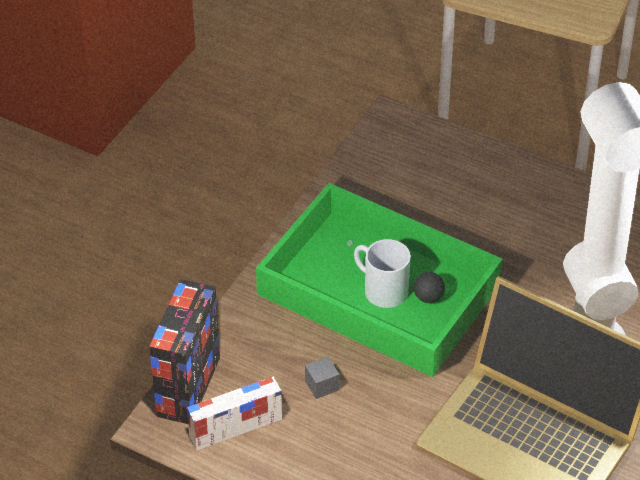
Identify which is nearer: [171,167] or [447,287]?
[447,287]

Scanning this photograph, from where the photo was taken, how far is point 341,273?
11.980 feet

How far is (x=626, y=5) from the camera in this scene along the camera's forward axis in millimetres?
4704

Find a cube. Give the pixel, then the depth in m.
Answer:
(322, 377), 3.425 m

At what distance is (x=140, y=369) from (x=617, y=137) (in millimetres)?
1785

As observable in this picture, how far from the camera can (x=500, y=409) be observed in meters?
3.418

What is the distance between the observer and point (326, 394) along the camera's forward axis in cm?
345.5

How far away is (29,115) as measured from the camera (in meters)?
5.019

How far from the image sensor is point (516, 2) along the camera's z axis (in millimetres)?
4701

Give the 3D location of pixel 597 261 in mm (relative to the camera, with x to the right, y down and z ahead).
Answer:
(477, 37, 3297)

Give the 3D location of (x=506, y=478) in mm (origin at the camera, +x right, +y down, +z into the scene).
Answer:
(323, 412, 3318)

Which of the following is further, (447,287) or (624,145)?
(447,287)

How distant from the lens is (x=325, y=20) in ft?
17.572

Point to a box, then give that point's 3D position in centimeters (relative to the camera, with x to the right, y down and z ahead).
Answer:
[185,350], at (-22.9, 18.8, 327.0)

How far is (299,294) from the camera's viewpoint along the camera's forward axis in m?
3.544

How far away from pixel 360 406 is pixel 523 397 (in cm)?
29.2

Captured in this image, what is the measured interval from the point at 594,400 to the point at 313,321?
0.549 metres

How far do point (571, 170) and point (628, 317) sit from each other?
393mm
